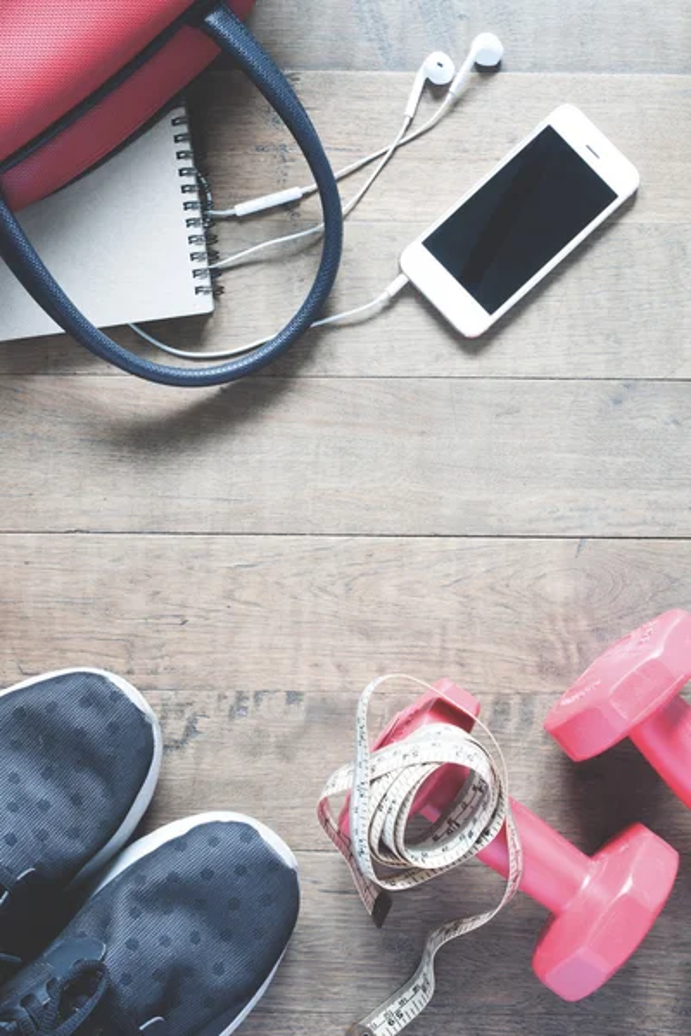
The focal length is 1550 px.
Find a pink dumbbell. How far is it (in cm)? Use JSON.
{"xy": [557, 867], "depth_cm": 75.3}
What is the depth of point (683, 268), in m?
0.81
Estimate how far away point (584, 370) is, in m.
0.81
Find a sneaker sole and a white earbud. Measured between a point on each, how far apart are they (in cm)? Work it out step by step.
Sneaker sole: pixel (178, 833), depth ≈ 79.1 cm
White earbud: pixel (431, 75), depth ≈ 80.0 cm
Gap in the image plane ≈ 41.1 cm
Depth gap = 80.0 − 79.1 = 0.9 cm
Total distance = √(gap in the image plane² + depth gap²) = √(41.1² + 0.9²) = 41.1 cm
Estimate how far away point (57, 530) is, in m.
0.81
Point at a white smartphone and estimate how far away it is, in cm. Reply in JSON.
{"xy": [520, 221], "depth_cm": 79.9}
